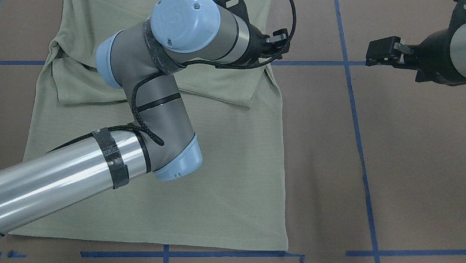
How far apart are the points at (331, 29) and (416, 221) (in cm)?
44.4
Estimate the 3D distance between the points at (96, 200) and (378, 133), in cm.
59.8
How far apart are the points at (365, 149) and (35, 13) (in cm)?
78.7
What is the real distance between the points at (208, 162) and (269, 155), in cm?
12.6
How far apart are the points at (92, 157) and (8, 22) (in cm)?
57.2
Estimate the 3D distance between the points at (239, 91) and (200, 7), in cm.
42.0
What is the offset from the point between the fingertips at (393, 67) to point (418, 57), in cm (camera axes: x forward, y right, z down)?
-11.9, -2.8, -0.2
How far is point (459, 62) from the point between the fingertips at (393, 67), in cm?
18.7
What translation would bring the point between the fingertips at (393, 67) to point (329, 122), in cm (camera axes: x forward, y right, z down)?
17.6, -4.2, 9.6
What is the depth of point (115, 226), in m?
0.769
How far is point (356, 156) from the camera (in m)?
0.826
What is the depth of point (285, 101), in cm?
86.5
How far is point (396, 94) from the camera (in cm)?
88.1
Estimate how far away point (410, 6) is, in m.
0.958
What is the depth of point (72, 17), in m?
0.925
